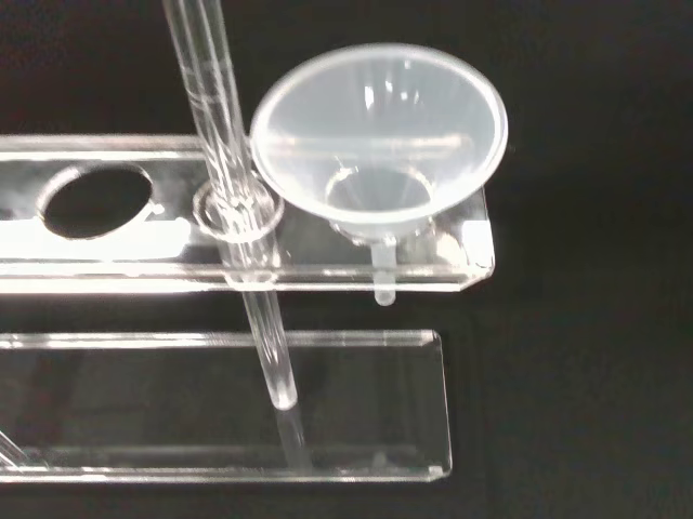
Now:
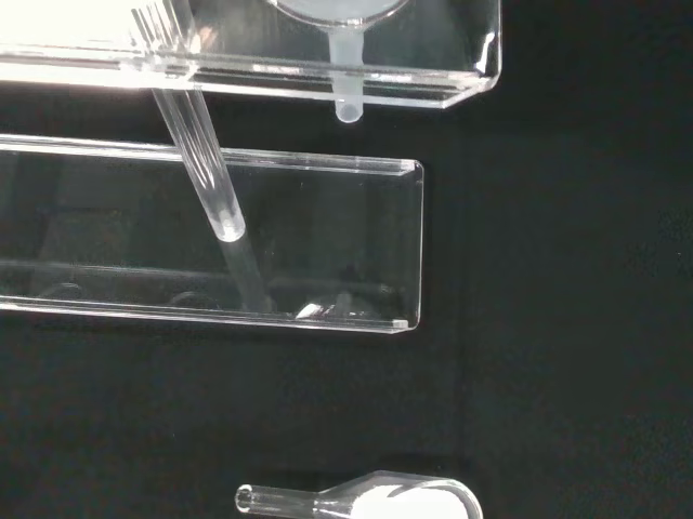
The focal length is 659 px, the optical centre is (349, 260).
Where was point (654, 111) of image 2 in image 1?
[626, 279]
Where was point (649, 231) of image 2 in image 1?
[639, 379]
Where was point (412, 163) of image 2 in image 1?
[430, 334]
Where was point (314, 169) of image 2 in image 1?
[349, 344]
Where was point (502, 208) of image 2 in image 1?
[510, 366]
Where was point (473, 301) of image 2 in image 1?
[496, 450]
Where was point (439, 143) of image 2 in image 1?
[449, 315]
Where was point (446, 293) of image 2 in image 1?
[471, 444]
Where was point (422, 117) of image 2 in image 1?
[433, 295]
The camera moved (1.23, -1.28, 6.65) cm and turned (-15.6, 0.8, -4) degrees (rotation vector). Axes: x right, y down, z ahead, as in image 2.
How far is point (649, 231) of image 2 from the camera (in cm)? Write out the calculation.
Same point in image 1: (639, 379)
Lens distortion: small
With the camera's turn undone = (639, 379) rotated by (15.6, -0.8, 4) degrees = (621, 217)
Parallax in x = 621 - 649 = -28 px
Pixels from centre = 621 - 349 = 272 px
Depth = (focal length · move right - pixels from centre · move ahead) / parallax = (659 · 1.23 - 272 · 6.65) / (-28) = (810.57 - 1808.8) / (-28) = -998.23 / (-28) = 35.7 cm
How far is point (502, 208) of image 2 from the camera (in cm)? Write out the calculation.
Same point in image 1: (510, 366)
Lens distortion: small
With the camera's turn undone = (510, 366) rotated by (15.6, -0.8, 4) degrees = (497, 196)
Parallax in y = 196 - 208 = -12 px
Pixels from centre = 196 - 260 = -64 px
Depth = (focal length · move down - pixels from centre · move ahead) / parallax = (659 · (-1.28) - (-64) · 6.65) / (-12) = (-843.52 - (-425.6)) / (-12) = -417.92 / (-12) = 34.8 cm
